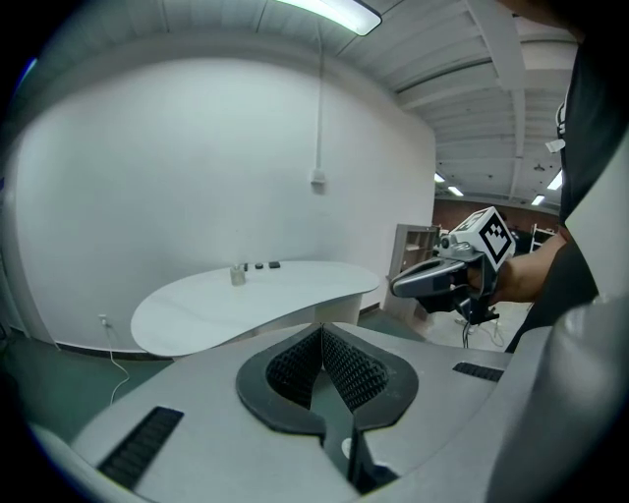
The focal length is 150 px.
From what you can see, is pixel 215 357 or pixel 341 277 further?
pixel 341 277

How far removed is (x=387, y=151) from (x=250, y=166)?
1.264 meters

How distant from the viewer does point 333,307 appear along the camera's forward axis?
0.834 metres

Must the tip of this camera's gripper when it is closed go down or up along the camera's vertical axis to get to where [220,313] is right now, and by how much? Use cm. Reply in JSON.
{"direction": "down", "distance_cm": 16.7}

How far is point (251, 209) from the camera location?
2.773ft

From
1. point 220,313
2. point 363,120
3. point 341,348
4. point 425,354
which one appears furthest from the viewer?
point 363,120

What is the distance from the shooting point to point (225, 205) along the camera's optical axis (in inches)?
30.36

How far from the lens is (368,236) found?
1343mm

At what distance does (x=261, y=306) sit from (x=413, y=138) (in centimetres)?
225.7

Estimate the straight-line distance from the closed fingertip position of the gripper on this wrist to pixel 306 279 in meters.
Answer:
0.672

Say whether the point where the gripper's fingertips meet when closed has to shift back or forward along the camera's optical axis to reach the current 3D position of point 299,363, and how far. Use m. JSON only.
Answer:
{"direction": "back", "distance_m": 0.036}

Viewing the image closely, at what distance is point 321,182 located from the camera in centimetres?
96.9

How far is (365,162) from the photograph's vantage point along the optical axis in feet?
3.691

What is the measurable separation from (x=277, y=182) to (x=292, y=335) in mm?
956

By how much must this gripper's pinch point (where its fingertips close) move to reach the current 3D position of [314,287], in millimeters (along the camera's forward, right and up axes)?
(584, -18, -119)

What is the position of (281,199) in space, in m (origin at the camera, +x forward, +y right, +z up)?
(0.914, -0.222, 0.331)

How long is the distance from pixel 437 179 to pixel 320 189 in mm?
3506

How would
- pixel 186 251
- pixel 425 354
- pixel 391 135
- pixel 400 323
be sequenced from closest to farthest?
pixel 425 354 < pixel 186 251 < pixel 391 135 < pixel 400 323

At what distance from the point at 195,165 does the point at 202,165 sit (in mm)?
46

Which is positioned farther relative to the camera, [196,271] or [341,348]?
[196,271]

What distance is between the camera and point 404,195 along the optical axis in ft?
4.814

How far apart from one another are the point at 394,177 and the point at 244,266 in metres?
1.578

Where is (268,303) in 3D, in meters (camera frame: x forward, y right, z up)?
(0.545, -0.184, -0.202)

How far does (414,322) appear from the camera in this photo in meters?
1.698

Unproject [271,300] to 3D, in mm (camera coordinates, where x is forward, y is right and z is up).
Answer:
(568, -178, -198)

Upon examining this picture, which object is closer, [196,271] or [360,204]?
[196,271]

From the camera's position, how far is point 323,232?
3.658 ft
